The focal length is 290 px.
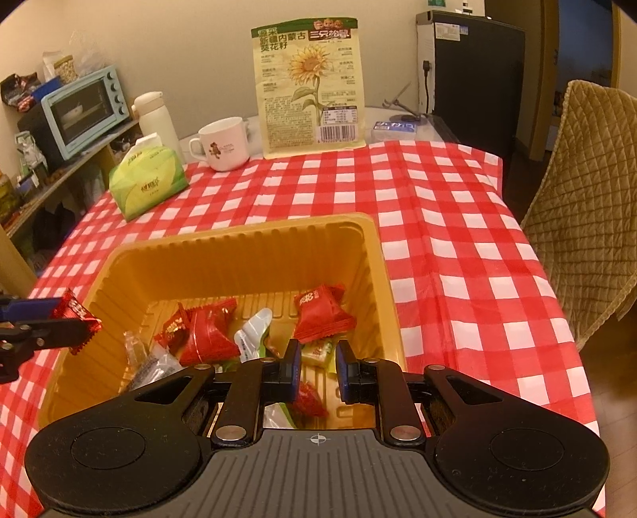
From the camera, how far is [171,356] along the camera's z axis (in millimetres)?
228

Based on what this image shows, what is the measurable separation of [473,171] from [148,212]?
555 millimetres

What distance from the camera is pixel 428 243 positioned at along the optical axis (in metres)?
0.302

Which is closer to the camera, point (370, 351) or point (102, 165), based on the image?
point (370, 351)

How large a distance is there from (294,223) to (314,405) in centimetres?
15.0

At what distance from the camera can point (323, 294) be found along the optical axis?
24.2cm

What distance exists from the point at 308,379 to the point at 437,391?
0.160m

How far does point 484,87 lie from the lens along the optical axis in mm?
647

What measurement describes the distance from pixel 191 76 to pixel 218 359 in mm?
1273

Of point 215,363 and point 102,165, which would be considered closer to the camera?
point 215,363

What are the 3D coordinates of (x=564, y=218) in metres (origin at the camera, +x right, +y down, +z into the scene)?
(0.637, -0.148, 0.562)

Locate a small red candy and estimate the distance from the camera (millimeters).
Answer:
(309,401), 191 millimeters

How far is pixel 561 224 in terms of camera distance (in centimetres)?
57.7

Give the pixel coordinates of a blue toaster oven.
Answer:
(84, 110)

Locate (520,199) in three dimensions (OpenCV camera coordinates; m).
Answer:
(1.342, -0.501, 1.588)

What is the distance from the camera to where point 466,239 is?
1.022ft

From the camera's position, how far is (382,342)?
16.9 cm

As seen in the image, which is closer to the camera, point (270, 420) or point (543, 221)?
point (270, 420)

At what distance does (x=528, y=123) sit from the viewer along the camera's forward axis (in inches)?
74.06
